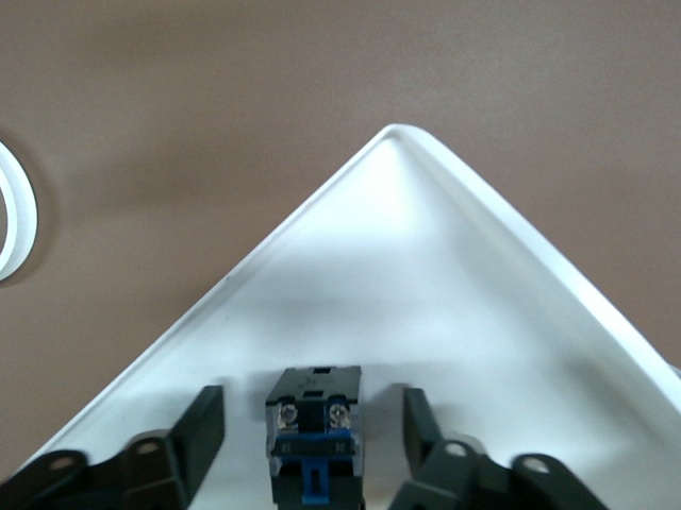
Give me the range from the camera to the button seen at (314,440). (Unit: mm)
It's 127 mm away.
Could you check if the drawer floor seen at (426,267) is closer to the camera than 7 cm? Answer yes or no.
no
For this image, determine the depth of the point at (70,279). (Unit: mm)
The depth is 387 mm.
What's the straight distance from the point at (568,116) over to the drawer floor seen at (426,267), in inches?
Roughly 10.2 in in a straight line.
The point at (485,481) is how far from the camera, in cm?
Looks like 10.4 cm.
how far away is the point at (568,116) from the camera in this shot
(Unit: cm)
Around 33.3 cm.
